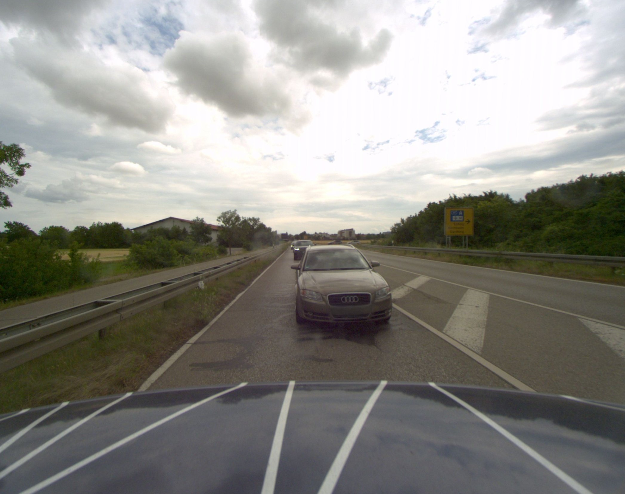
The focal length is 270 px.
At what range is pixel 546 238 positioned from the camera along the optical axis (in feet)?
69.7

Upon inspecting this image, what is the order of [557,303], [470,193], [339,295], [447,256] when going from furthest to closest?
[470,193] → [447,256] → [557,303] → [339,295]

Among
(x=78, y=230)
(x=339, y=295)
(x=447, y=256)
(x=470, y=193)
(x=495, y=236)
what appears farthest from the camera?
(x=78, y=230)

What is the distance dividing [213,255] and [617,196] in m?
32.8

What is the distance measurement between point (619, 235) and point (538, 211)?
22.2ft

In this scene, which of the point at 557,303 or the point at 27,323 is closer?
the point at 27,323

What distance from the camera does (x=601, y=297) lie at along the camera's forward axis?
753 centimetres

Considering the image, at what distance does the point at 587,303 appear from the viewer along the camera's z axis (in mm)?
6819

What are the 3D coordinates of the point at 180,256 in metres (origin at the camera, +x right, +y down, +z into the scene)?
(-11.89, 0.83, 23.30)

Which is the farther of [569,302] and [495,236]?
[495,236]

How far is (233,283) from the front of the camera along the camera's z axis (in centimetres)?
976

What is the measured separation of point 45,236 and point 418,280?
100398mm

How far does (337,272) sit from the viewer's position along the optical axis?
667 cm

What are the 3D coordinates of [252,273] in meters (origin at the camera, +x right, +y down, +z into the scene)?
(-2.92, 1.27, 12.70)

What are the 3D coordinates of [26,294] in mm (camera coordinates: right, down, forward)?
(-9457, 1561, 8229)

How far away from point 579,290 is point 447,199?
2873 cm

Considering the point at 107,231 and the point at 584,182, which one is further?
the point at 107,231

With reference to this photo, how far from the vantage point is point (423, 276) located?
38.4ft

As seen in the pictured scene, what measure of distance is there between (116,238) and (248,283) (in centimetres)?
7937

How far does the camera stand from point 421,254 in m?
22.0

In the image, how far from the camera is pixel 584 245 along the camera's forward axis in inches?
749

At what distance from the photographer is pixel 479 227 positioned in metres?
29.6

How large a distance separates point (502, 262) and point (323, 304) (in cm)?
1282
